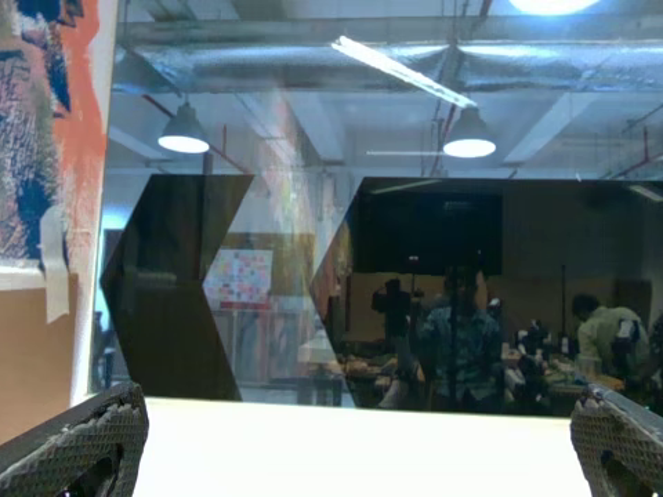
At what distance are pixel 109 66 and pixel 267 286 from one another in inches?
22.63

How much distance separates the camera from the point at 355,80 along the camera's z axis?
88.3 centimetres

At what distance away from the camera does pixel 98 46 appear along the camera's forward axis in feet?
3.04

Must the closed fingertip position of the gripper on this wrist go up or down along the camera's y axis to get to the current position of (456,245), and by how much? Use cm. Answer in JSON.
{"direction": "up", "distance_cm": 4.0}

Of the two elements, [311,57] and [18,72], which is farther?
[311,57]

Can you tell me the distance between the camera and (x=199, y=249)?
896 millimetres

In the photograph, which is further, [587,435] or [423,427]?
[423,427]

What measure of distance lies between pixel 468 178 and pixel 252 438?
1.920 ft

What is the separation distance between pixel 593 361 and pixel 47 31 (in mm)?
1112

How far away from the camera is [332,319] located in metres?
0.84

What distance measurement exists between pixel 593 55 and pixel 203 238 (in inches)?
32.57

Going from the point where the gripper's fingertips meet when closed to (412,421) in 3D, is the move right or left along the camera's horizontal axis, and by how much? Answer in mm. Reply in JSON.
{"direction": "right", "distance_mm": 135}

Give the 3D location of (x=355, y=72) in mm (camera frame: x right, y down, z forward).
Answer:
(49, -348, 885)

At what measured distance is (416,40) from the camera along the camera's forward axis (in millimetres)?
875

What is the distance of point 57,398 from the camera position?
31.72 inches

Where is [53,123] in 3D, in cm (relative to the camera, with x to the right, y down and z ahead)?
(-48.7, -21.9, 80.9)

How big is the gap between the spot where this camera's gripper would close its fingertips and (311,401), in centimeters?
78.2

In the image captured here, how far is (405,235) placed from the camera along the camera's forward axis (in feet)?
2.75

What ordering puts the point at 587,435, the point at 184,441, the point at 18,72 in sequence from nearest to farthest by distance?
1. the point at 587,435
2. the point at 184,441
3. the point at 18,72

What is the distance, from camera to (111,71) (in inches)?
37.89

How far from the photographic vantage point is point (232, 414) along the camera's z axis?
798 mm

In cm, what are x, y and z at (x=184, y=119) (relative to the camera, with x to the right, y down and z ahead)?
(-29.7, -26.2, 92.5)

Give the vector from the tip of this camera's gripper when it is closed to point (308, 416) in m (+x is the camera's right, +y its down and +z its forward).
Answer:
(-0.044, 0.262, 0.697)

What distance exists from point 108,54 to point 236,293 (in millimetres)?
571

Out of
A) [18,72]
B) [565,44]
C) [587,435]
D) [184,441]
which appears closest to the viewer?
[587,435]

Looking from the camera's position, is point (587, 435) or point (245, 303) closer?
point (587, 435)
